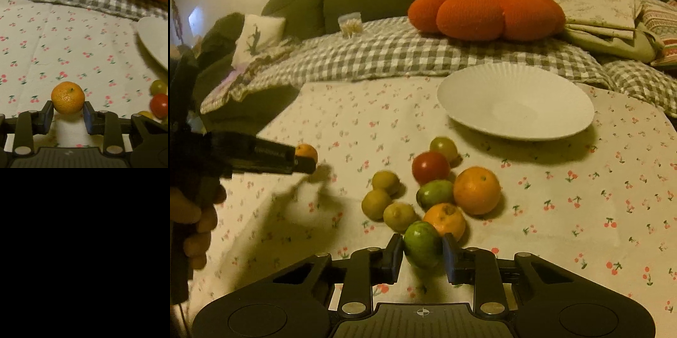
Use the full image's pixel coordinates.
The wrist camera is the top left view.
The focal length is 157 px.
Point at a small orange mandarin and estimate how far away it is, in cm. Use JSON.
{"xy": [67, 100], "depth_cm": 14.2}
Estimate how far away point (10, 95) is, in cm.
19.5
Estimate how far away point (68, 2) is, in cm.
35.6
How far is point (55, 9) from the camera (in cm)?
35.2
